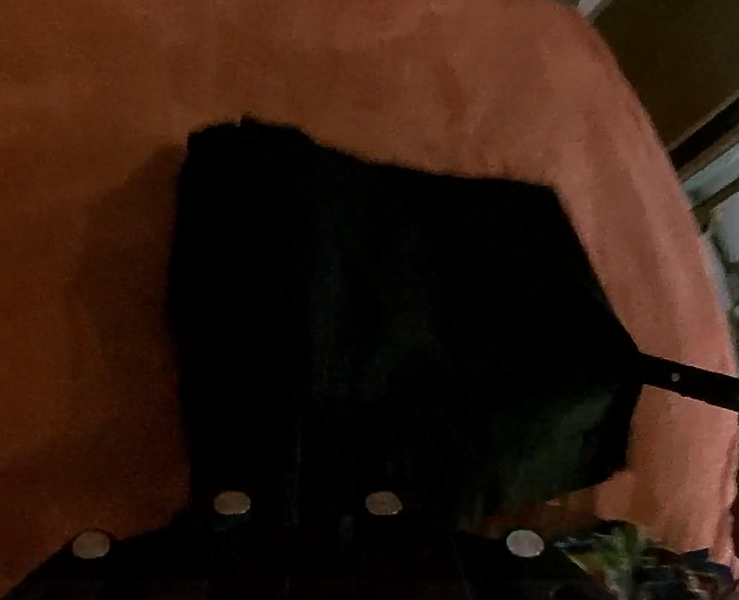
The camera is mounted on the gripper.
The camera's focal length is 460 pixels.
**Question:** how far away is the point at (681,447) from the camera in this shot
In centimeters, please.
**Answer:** 42.4cm

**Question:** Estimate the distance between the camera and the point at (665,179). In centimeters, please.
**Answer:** 64.8cm

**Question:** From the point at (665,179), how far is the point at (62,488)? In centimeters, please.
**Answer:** 86.4cm

